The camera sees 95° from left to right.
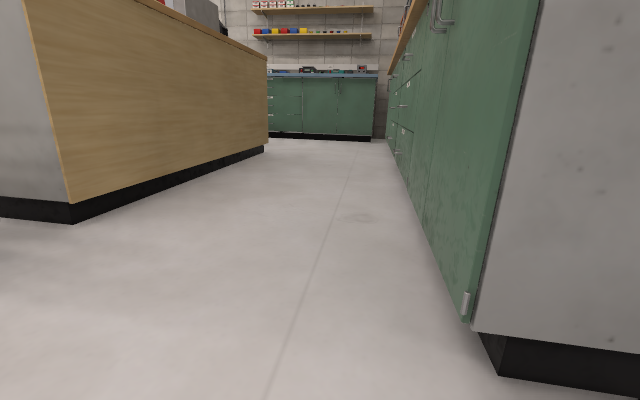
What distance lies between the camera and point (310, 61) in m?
4.409

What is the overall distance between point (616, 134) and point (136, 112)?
1.468m

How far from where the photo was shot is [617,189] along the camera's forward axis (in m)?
0.373

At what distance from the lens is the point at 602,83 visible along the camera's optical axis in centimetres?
34.4

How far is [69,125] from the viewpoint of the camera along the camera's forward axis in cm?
96.9

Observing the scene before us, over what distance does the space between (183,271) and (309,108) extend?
3.505 metres

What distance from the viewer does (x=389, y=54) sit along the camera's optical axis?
4.200m

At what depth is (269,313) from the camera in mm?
630

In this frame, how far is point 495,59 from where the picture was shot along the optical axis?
415 millimetres

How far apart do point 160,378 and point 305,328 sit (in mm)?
259

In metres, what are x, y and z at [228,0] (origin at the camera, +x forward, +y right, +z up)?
(4.363, -1.364, 2.974)

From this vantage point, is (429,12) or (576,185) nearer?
(576,185)

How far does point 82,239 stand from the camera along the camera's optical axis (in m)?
0.945

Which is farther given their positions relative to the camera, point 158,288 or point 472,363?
point 158,288

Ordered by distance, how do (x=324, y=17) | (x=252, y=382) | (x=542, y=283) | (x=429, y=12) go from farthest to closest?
(x=324, y=17)
(x=429, y=12)
(x=252, y=382)
(x=542, y=283)

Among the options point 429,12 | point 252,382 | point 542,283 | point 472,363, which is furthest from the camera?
point 429,12

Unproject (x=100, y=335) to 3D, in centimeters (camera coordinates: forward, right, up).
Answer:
(55.8, -41.8, -25.8)

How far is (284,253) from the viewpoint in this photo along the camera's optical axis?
0.892 meters

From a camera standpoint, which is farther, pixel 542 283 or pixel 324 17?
pixel 324 17

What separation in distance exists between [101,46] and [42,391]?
1.108 meters

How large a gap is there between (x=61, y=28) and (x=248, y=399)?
1.198 meters

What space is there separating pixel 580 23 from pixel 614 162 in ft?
0.566

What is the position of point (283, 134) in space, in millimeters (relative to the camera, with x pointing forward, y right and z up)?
(4214, -525, 943)
